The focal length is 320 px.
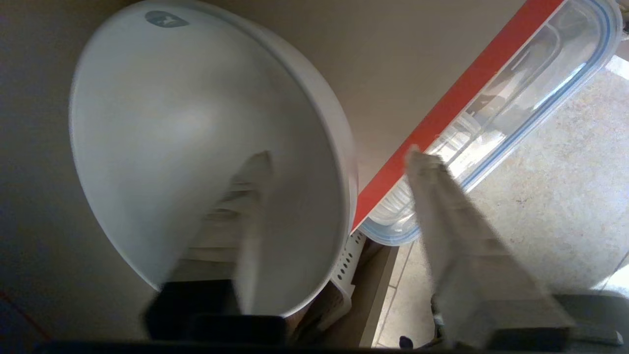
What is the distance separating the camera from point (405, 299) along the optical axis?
28.61 inches

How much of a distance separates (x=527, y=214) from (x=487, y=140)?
34.8 centimetres

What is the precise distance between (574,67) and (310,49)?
250 mm

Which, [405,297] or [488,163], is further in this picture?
[405,297]

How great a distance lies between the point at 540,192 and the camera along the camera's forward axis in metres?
0.542

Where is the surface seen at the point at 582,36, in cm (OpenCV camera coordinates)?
(21.4, -11.5, 25.0)

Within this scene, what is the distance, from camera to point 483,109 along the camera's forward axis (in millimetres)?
299

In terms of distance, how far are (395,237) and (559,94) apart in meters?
0.208

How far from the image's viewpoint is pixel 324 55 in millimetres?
137

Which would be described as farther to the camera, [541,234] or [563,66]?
[541,234]

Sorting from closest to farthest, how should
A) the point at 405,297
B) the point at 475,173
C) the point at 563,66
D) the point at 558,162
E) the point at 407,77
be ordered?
the point at 407,77 < the point at 563,66 < the point at 475,173 < the point at 558,162 < the point at 405,297

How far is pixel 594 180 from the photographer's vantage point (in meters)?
0.504

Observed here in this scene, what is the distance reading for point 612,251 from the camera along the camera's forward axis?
526 mm

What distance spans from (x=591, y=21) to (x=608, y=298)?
48.2cm

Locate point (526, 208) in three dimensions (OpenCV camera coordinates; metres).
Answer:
(0.375, 0.053, 0.559)

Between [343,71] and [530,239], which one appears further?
[530,239]

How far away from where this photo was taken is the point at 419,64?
0.429ft

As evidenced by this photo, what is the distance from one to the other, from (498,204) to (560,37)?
1.246 feet

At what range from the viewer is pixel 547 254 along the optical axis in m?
0.567

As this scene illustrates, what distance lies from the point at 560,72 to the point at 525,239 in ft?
1.353

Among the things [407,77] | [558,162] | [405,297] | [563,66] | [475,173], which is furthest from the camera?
[405,297]

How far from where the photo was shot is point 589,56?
25.0 cm

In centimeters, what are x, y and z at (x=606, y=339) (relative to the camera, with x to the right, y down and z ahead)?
(35.8, 19.8, 38.5)
